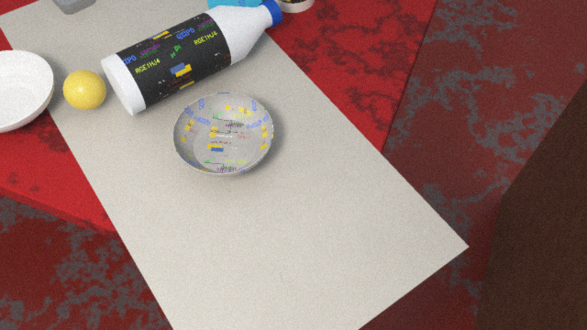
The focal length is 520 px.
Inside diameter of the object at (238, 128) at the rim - 9.8cm
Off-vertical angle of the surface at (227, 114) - 49 degrees
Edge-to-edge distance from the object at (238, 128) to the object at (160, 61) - 3.0cm
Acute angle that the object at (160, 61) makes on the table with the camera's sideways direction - 36 degrees
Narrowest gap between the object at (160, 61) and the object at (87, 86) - 0.6cm
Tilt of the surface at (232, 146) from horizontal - 0 degrees
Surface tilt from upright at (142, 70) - 55 degrees
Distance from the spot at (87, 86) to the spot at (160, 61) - 8.1cm
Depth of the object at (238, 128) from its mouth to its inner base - 2.4cm
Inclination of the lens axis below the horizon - 57 degrees
